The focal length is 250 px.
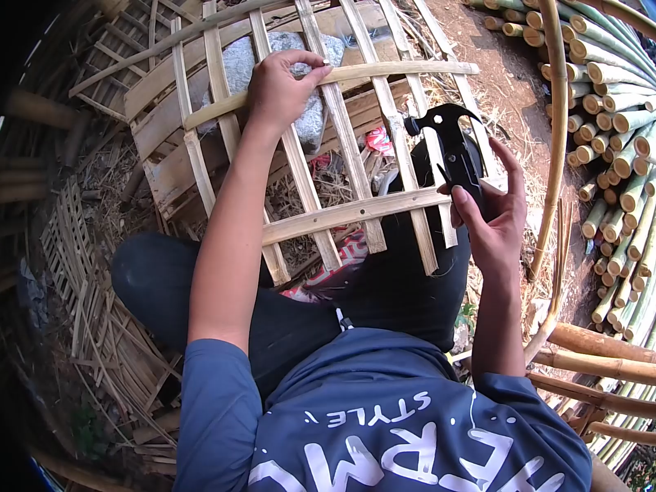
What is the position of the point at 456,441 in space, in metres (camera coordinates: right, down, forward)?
(0.116, 0.189, 0.163)

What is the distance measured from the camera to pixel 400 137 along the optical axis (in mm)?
305

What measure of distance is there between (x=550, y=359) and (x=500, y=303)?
74.7 centimetres

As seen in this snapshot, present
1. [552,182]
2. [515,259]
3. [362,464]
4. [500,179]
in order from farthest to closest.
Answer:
[500,179] → [552,182] → [515,259] → [362,464]

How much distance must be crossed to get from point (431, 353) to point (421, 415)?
0.534ft

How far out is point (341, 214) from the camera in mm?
317

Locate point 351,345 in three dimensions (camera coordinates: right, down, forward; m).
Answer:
(0.033, 0.146, 0.349)

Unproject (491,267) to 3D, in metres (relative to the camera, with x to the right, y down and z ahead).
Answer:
(0.170, 0.021, 0.223)

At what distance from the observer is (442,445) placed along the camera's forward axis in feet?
0.542

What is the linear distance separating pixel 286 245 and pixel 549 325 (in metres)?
0.840

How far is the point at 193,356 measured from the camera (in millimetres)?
224

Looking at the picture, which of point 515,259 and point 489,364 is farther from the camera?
point 489,364

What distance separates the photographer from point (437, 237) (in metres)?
0.327

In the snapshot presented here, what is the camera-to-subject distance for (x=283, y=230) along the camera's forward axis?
12.66 inches

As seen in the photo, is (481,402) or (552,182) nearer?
(481,402)

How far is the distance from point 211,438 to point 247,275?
183 mm

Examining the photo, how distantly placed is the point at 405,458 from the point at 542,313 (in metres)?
1.054

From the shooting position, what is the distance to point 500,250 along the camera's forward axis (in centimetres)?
20.9

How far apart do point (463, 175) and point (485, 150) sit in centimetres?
76.8

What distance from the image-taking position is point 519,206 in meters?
0.198

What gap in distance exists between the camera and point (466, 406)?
21.1 cm

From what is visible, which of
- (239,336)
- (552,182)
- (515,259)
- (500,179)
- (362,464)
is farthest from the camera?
(500,179)

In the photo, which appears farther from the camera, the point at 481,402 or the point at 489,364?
the point at 489,364
